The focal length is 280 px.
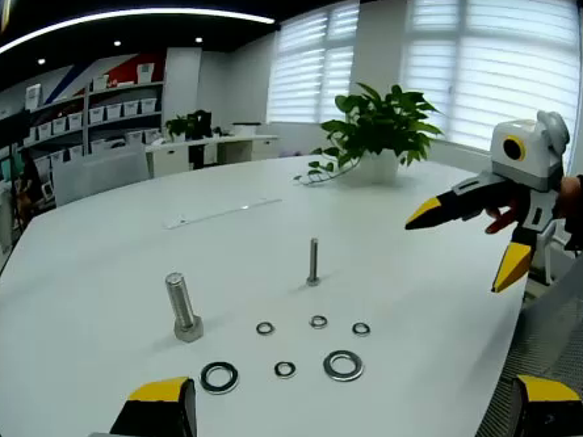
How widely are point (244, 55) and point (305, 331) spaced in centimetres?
563.5

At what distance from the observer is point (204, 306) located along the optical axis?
0.30 m

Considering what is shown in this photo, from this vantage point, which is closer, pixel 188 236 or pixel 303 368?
pixel 303 368

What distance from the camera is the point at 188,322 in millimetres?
249

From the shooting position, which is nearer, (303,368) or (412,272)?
(303,368)

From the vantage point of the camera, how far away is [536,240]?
170 mm

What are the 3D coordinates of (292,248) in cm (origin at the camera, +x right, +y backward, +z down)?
(0.1, -44.7, 4.8)

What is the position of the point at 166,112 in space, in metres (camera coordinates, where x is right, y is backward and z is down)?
(-2.495, -4.753, -2.105)

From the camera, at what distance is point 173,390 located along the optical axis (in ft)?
0.27

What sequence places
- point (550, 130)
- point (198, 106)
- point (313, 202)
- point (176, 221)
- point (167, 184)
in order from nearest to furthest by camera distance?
point (550, 130)
point (176, 221)
point (313, 202)
point (167, 184)
point (198, 106)

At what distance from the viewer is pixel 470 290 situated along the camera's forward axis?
32.2cm

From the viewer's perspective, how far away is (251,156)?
3.42 metres

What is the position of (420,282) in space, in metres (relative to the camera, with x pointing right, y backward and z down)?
(0.178, -0.346, 0.087)

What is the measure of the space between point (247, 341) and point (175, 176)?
3.144 ft

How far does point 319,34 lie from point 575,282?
400.9cm

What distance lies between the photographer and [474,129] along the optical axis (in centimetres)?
194.3

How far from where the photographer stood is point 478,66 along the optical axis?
1.77 m

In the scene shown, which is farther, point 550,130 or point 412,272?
point 412,272

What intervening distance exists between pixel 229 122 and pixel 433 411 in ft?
18.97

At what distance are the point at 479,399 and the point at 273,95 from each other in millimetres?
4563

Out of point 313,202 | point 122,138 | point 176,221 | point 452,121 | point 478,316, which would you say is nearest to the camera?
point 478,316

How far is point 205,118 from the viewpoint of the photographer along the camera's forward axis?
3.52 m

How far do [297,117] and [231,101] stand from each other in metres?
2.12
